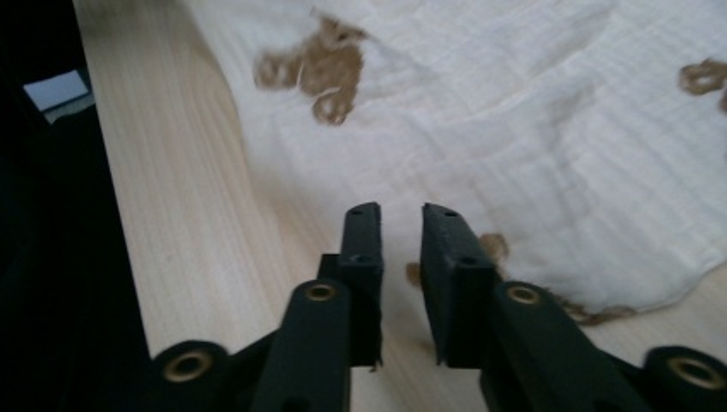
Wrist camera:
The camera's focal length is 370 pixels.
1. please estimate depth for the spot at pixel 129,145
~20.6 cm.
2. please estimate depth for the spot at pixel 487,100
~18.1 cm.
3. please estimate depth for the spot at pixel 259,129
~19.5 cm.
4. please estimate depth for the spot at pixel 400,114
~18.5 cm.
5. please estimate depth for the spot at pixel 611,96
~17.1 cm.
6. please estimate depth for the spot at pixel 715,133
~15.4 cm.
